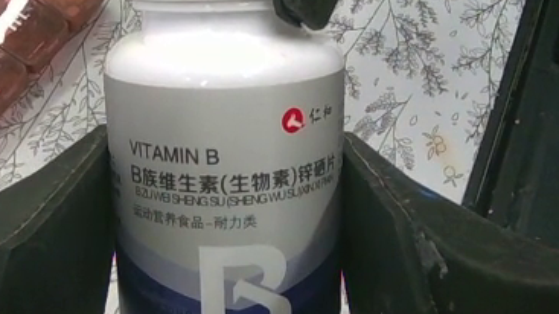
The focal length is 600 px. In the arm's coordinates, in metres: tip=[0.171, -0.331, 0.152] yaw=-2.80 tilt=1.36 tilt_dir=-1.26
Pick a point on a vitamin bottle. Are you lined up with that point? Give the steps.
Vitamin bottle: at (224, 205)
Where the gripper would land if it went straight down: (227, 143)
Offset right in the picture ≈ -0.006 m
Offset up in the picture ≈ -0.026 m
Picture right, in the arm's axes = (cos(yaw), sin(yaw)) = (cos(-2.80), sin(-2.80)) = (-0.942, -0.335)
Picture up, in the arm's axes = (-sin(yaw), cos(yaw)) = (0.335, -0.942)
Move = offset right · picture right + offset up · picture up = -0.006 · (-0.942, -0.335) + (-0.026) · (0.335, -0.942) = (-0.003, 0.027) m
New position = tip + move = (0.171, -0.331) + (-0.003, 0.027) = (0.168, -0.304) m
Length of the move = √((-0.003)² + 0.027²) = 0.027 m
Lined up (within 0.02 m)? 0.027 ≥ 0.02, so no
